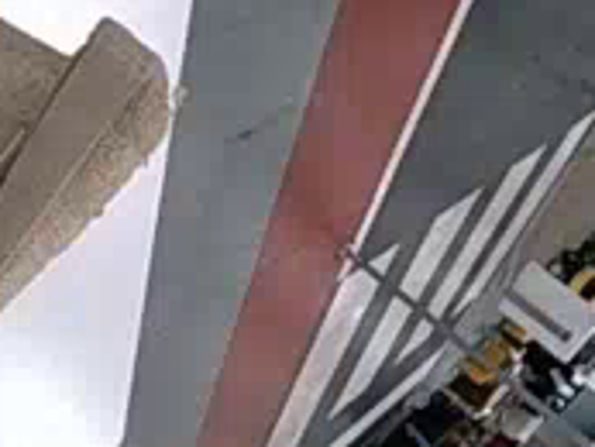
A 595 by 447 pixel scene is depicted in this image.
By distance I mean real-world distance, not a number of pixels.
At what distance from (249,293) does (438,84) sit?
49.61 inches

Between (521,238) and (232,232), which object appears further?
(521,238)

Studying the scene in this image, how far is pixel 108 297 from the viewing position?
2.329ft

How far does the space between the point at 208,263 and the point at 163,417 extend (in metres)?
1.033

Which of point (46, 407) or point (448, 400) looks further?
point (448, 400)

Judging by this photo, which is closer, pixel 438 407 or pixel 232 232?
pixel 232 232

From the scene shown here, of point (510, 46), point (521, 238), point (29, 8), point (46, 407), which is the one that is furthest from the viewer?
point (521, 238)

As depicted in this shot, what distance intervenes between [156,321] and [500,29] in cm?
213.0

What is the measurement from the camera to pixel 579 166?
7539mm

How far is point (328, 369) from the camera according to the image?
17.016 ft

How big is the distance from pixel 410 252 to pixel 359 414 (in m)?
2.615

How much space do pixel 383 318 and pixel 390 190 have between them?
5.712 feet

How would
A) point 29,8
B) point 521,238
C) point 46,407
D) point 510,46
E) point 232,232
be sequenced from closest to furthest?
point 29,8
point 46,407
point 232,232
point 510,46
point 521,238

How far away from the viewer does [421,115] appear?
355.1 cm

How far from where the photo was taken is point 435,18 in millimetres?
3030

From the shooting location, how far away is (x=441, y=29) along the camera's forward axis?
3.130 meters

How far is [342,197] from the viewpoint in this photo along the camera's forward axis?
3.442 m

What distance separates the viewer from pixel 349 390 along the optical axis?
5986 mm

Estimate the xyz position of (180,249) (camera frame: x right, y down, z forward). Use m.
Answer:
(-0.408, 0.091, 2.561)

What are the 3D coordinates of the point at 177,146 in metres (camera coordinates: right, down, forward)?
(-0.353, -0.222, 2.171)

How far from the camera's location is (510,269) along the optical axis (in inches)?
310.35

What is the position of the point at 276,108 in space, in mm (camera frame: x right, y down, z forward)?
(-75, -372, 2495)

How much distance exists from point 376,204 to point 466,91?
68.9cm
